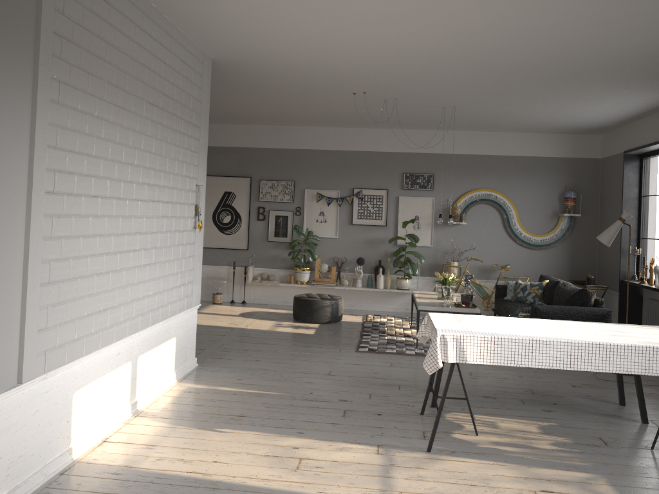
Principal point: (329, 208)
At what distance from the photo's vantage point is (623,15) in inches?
157

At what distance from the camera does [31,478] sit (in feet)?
9.70

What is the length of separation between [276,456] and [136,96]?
2.57 metres

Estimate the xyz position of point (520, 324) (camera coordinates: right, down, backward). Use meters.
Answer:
(1.38, 0.84, -4.09)

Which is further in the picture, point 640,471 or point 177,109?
point 177,109

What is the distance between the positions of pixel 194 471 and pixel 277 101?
5.17 metres

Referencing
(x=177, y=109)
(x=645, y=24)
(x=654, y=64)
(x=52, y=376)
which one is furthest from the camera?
(x=654, y=64)

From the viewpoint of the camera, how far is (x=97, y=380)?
3.63 m

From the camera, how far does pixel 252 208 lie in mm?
9608

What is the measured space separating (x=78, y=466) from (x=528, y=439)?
115 inches

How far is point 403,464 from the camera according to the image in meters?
3.48

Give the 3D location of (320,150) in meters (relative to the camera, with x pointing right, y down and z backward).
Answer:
(-0.15, -0.97, -9.51)

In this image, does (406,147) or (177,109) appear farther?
(406,147)

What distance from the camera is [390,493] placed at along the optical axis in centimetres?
311

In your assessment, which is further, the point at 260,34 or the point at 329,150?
the point at 329,150

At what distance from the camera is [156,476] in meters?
3.18

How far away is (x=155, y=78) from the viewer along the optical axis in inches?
168

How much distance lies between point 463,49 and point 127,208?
10.1 feet

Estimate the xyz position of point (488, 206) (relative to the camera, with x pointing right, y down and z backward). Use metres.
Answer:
(2.58, -0.02, -9.22)

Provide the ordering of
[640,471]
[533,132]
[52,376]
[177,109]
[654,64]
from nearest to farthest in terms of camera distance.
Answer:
[52,376], [640,471], [177,109], [654,64], [533,132]

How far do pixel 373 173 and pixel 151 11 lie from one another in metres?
5.72

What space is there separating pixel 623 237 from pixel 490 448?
213 inches

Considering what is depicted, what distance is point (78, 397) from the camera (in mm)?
3411
